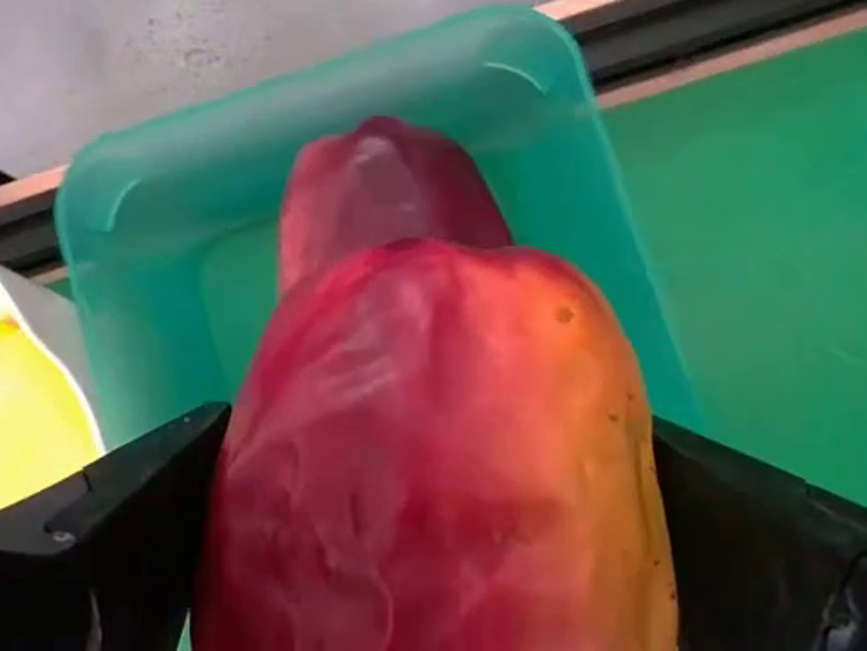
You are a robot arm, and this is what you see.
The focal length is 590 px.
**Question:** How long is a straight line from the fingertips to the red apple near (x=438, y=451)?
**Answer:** 3.9cm

